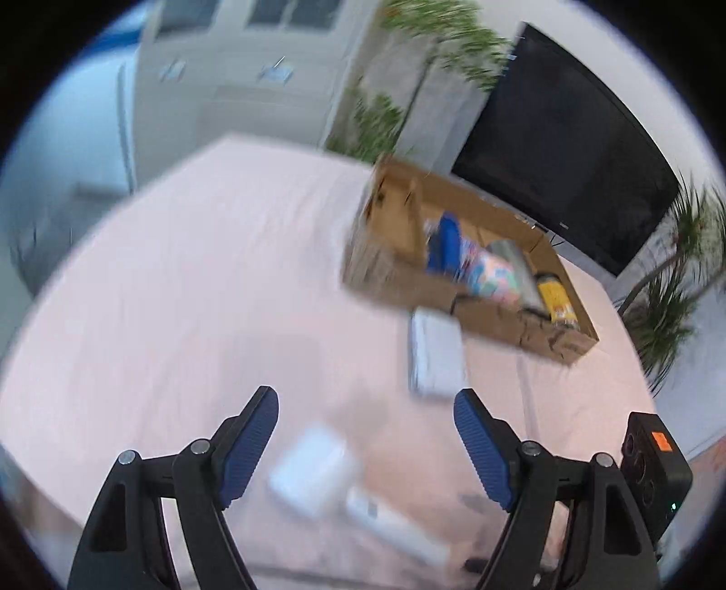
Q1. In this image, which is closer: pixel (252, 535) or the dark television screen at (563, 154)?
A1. Pixel (252, 535).

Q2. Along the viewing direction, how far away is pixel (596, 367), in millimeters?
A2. 460mm.

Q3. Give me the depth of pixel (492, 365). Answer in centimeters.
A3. 36.1cm.

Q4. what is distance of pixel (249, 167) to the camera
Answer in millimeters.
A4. 495mm.

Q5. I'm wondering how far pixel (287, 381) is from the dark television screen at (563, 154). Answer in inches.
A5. 43.8in.

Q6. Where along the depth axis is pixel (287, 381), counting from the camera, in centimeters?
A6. 26.2cm.

